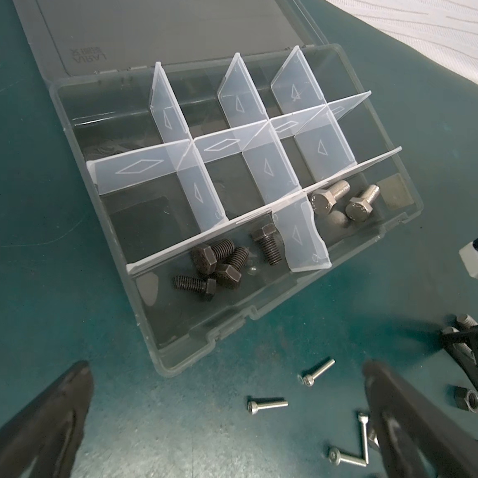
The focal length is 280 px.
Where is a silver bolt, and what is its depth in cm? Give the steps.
Pixel: (310, 377)
Endpoints: (304, 384), (327, 361)
Apparent span = sqrt((327 - 304)**2 + (384 - 361)**2) = 33 px
True span ~ 3.0 cm
Depth = focal length * true span / apparent span = 280 * 3.0 / 33 = 25.5 cm
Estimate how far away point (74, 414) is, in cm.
8.4
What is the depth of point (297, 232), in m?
0.240
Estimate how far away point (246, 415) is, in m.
0.217
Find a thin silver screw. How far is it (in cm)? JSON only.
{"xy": [337, 458], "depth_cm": 23.0}
